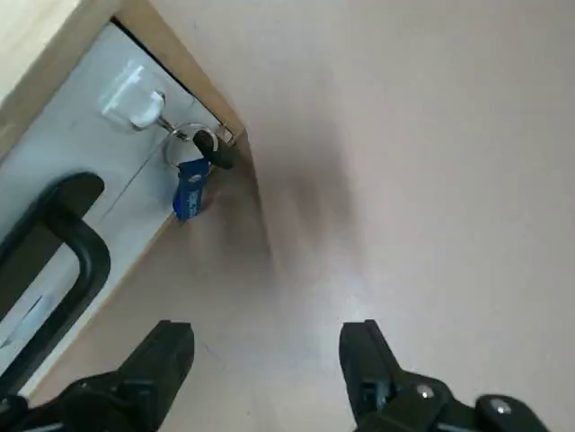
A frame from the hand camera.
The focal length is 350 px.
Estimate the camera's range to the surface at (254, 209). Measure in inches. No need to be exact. 12 inches
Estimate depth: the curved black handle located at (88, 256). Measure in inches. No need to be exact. 6 inches
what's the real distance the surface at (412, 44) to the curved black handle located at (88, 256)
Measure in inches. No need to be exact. 11 inches
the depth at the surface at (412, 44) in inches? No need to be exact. 11 inches
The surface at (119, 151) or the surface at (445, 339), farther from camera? The surface at (445, 339)
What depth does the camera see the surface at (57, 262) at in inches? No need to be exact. 7 inches
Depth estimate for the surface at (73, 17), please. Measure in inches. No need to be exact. 4 inches
